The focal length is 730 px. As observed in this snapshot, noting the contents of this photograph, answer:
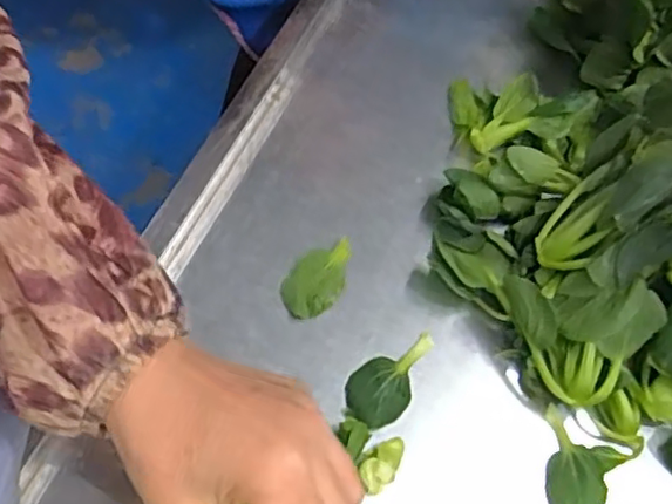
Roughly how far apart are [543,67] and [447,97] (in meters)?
0.084

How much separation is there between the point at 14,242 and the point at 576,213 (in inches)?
12.09

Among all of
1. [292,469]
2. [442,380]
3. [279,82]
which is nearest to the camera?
[292,469]

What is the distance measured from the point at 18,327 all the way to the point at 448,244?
28.1 cm

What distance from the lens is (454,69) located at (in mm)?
561

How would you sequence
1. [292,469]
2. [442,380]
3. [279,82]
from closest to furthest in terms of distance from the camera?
[292,469]
[442,380]
[279,82]

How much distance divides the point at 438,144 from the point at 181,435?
1.053 feet

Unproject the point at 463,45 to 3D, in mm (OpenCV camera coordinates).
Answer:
(100, -162, 576)

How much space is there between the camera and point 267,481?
10.32 inches

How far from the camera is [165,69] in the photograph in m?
1.654

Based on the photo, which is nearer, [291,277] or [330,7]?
[291,277]

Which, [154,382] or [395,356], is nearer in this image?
[154,382]

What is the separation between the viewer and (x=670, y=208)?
0.386 meters

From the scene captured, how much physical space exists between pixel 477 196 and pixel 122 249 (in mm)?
251

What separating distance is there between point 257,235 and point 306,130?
0.092m

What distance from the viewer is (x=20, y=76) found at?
1.028 ft

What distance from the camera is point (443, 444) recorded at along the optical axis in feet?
1.406

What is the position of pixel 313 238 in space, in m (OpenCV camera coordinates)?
(-0.015, -0.009, 0.479)

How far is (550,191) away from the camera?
48.5 cm

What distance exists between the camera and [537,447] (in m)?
0.434

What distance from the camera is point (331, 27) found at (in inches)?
22.28

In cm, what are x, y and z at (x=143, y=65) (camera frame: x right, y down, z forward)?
(-44.0, -42.8, 166.4)

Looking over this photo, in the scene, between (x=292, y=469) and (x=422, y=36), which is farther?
(x=422, y=36)
